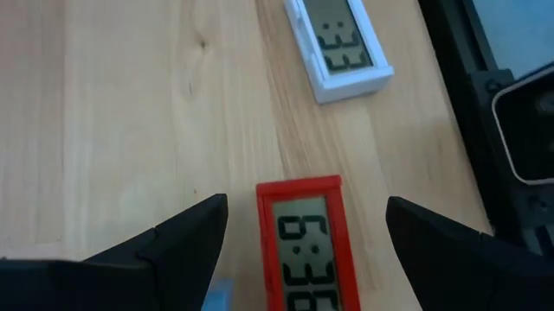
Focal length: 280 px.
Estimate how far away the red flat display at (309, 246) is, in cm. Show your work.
True span ≈ 3.4 cm
Endpoints: (262, 252), (348, 242)
Apparent span = sqrt((348 - 262)^2 + (252 - 242)^2) = 87 px
Depth = focal length * true span / apparent span = 280 * 3.4 / 87 = 10.9 cm
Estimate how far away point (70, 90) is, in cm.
12.9
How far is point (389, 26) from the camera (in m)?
0.155
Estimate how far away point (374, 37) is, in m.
0.134
